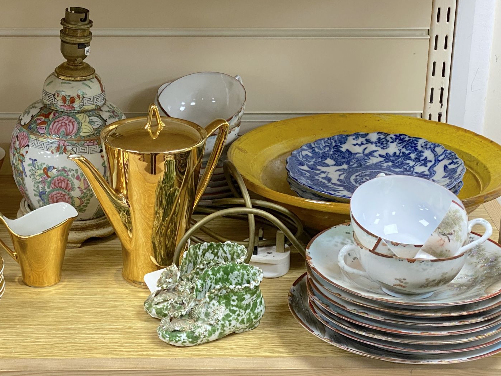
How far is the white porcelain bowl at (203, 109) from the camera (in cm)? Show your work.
Edge pixels: (154, 102), (245, 102)
Real span across the view ~ 14.4 cm
Span in the image = 245 - 154 = 91 px
Focal length ~ 660 px
Depth = focal length * real span / span in the image = 660 * 14.4 / 91 = 104.4 cm
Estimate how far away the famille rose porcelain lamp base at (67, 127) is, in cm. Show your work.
Edge pixels: (73, 7), (25, 213)
Real span across the view ~ 28.3 cm
Span in the image = sqrt((73 - 25)**2 + (213 - 7)**2) = 212 px
Depth = focal length * real span / span in the image = 660 * 28.3 / 212 = 88.1 cm
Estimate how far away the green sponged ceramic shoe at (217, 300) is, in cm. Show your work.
Edge pixels: (157, 329), (263, 298)
Real span across the view ~ 12.0 cm
Span in the image = sqrt((263 - 157)**2 + (329 - 298)**2) = 110 px
Depth = focal length * real span / span in the image = 660 * 12.0 / 110 = 72.0 cm
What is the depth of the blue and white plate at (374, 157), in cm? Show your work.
Edge pixels: (286, 172), (461, 160)
Real span across the view ~ 25.0 cm
Span in the image = sqrt((461 - 286)**2 + (172 - 160)**2) = 175 px
Depth = focal length * real span / span in the image = 660 * 25.0 / 175 = 94.3 cm
